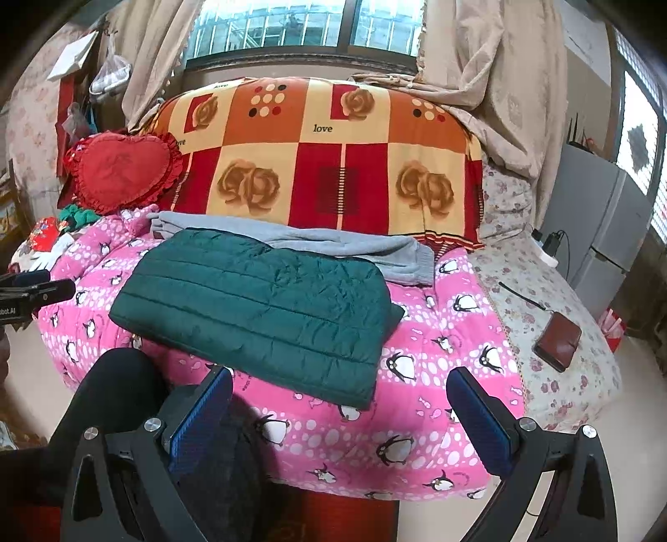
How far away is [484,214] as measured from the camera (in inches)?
27.06

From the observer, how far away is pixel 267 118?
64.1 centimetres

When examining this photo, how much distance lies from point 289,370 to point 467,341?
0.324 metres

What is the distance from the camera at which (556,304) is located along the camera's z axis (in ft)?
1.505

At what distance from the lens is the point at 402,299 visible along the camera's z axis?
545 mm

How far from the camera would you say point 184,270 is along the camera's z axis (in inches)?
14.41

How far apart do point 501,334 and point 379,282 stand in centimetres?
24.8

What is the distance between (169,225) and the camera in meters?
0.615

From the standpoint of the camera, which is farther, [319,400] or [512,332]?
[512,332]

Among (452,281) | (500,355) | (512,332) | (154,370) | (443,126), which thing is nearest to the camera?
(154,370)

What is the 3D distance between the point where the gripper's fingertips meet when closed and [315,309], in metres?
0.224

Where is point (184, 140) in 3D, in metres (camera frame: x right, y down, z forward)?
(-0.536, -0.550, 0.668)

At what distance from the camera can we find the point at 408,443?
0.312 meters

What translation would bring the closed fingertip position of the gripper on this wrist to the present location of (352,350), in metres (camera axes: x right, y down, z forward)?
(0.021, 0.033, 0.196)

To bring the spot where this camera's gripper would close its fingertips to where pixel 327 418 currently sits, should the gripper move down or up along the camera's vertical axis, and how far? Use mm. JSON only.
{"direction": "down", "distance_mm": 132}

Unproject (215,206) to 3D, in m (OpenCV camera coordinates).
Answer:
(-0.364, -0.271, 0.688)

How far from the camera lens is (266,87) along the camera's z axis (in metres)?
0.619

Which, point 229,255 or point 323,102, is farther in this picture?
point 323,102

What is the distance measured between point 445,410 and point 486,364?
0.105 m

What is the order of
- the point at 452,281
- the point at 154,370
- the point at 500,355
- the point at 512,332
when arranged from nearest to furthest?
the point at 154,370 → the point at 500,355 → the point at 512,332 → the point at 452,281

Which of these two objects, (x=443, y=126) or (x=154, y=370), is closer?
(x=154, y=370)

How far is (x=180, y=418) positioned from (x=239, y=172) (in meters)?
0.773

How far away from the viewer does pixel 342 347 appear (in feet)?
1.065

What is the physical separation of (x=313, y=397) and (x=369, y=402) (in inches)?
2.84

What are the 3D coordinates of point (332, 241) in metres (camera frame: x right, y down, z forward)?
(-0.008, -0.140, 0.648)

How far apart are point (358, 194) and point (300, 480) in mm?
680

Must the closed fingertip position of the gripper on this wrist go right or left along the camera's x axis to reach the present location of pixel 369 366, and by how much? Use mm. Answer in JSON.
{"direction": "right", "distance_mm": 41}
